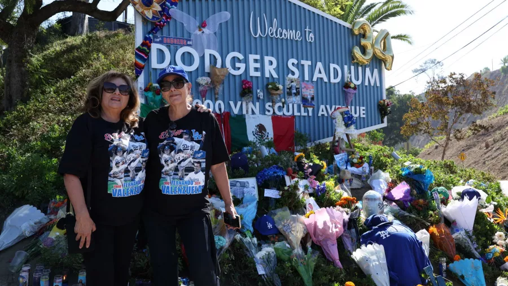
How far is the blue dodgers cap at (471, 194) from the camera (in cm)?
602.3
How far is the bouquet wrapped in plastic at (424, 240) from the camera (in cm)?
484.8
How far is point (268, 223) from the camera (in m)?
4.79
